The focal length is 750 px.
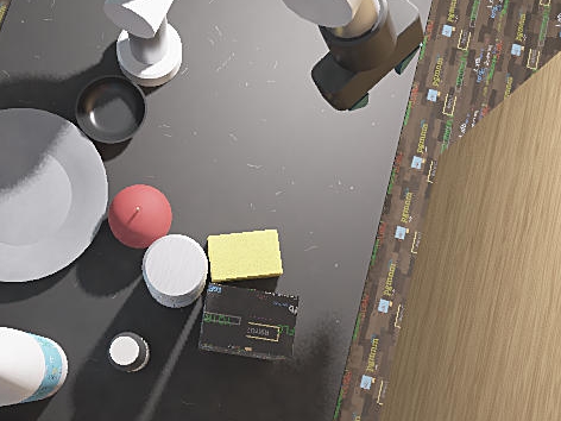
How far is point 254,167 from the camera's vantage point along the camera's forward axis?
38.95 inches

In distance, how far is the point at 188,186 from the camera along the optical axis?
3.192ft

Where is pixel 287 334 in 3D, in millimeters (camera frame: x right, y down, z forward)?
(6, 130, 789)

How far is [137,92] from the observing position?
97.0 cm

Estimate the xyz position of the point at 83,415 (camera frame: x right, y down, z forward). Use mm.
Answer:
(-239, 249, 896)

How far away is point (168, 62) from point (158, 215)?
212 mm

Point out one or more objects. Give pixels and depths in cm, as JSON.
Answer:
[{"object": "box", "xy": [249, 322], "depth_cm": 78.7}, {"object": "sponge", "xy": [244, 256], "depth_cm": 93.6}]

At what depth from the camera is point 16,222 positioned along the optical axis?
93.1cm

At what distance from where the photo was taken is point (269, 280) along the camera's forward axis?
96.0cm

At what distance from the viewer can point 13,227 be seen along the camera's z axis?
92.9cm

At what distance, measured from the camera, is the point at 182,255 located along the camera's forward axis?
2.764ft

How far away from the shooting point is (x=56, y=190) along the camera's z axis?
3.104ft
